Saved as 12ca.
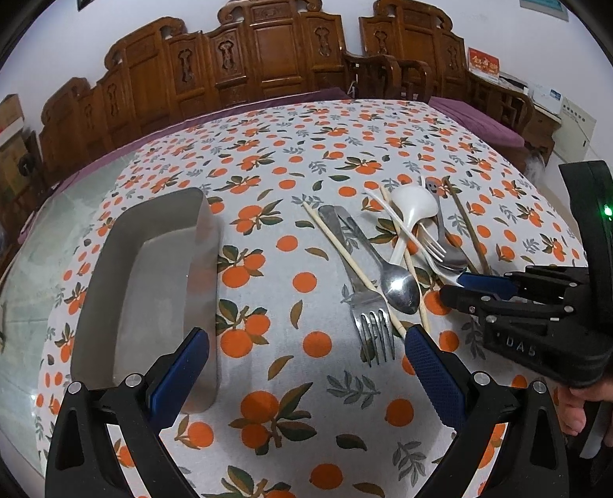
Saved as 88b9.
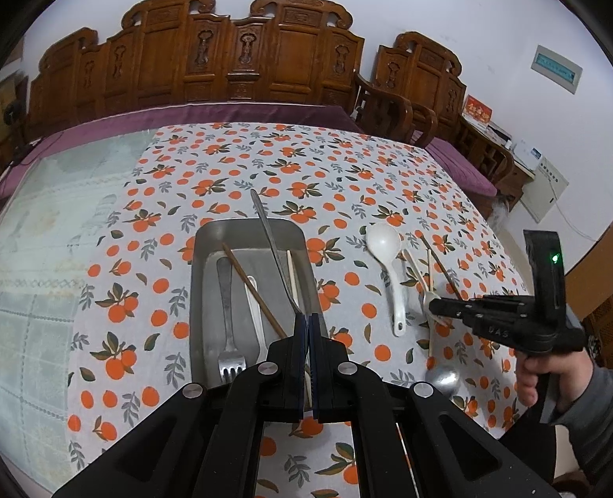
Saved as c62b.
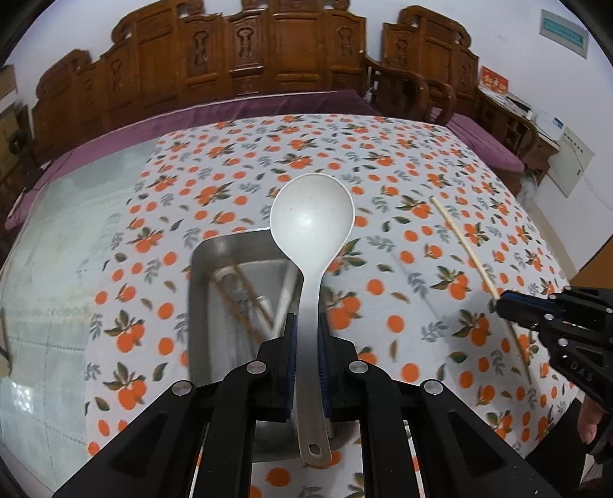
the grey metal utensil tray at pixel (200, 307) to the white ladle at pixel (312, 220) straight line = 15 centimeters
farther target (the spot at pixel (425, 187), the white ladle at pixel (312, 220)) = the spot at pixel (425, 187)
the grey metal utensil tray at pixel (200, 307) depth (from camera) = 22 centimeters
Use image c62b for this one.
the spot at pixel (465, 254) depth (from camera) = 31 centimeters
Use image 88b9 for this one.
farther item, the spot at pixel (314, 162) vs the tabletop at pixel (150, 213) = the spot at pixel (314, 162)
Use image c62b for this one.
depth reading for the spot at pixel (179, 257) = 28 centimeters
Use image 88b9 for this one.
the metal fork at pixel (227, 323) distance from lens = 24 centimeters
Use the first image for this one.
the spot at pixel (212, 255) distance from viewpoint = 22 centimeters
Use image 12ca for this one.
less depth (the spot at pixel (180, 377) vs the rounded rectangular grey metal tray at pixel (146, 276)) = the spot at pixel (180, 377)
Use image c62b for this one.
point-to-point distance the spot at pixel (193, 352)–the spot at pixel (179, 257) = 15 centimeters
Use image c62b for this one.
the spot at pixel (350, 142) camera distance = 48 centimeters
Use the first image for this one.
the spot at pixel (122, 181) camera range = 41 centimeters
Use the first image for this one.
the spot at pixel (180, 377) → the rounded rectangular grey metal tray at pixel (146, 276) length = 19 centimeters
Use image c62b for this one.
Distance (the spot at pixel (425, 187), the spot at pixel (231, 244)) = 35 centimeters
